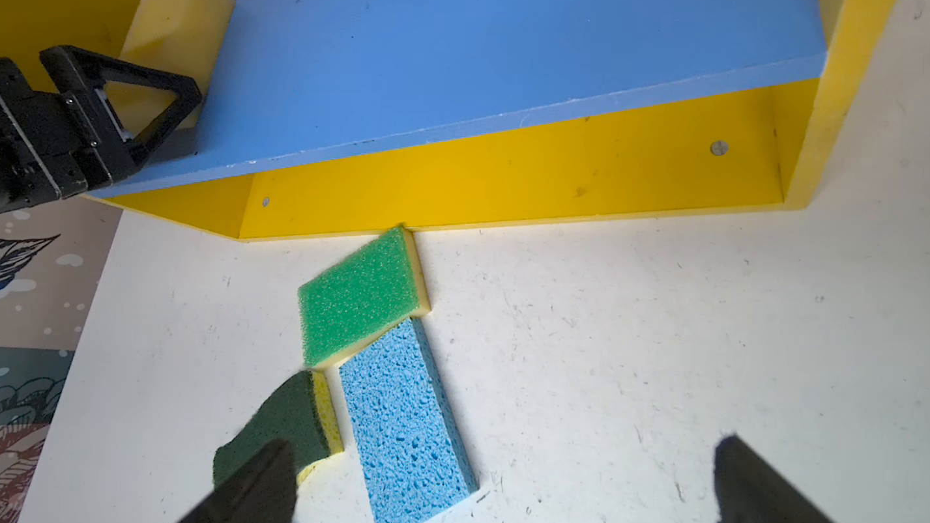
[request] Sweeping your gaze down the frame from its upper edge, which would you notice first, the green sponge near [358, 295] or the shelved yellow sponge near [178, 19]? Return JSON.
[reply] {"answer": "the shelved yellow sponge"}
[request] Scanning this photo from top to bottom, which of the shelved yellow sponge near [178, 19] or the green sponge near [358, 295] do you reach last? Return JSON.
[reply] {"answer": "the green sponge"}
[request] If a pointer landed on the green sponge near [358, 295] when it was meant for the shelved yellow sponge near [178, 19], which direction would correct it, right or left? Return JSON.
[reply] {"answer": "left"}
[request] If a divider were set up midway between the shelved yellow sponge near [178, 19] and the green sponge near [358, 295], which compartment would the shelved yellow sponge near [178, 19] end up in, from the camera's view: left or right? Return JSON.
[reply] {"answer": "left"}
